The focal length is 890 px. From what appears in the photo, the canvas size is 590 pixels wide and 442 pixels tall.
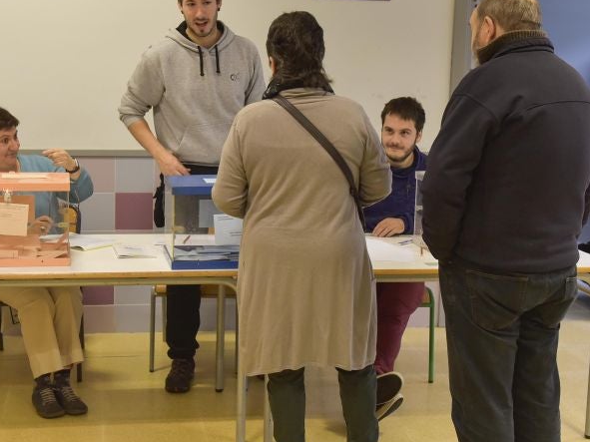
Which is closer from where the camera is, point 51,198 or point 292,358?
point 292,358

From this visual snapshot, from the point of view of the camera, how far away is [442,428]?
3.23 meters

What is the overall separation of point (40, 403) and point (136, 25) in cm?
175

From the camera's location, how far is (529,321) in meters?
2.26

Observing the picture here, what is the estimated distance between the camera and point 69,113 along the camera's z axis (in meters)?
3.97

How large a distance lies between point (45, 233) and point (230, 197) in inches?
33.1

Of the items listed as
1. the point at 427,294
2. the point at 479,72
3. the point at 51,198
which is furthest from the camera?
the point at 427,294

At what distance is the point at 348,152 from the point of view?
7.72 ft

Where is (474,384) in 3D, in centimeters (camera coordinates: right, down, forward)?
(44, 40, 223)

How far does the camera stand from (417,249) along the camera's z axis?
3.19 metres

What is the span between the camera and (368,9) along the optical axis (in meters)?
4.19

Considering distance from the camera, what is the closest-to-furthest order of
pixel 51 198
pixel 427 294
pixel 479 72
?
1. pixel 479 72
2. pixel 51 198
3. pixel 427 294

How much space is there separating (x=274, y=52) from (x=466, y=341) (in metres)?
0.90

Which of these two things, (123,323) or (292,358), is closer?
(292,358)

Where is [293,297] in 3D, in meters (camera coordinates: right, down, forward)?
(-0.01, 0.21, 2.41)

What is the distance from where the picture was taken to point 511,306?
2166mm

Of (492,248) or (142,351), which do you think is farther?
(142,351)

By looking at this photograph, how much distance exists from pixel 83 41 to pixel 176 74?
2.79ft

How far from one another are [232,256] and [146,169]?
1335 mm

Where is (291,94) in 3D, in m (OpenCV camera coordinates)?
(-0.01, -0.33, 2.34)

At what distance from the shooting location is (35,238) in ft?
9.39

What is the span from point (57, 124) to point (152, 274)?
1.47 meters

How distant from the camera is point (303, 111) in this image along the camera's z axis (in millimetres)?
2326
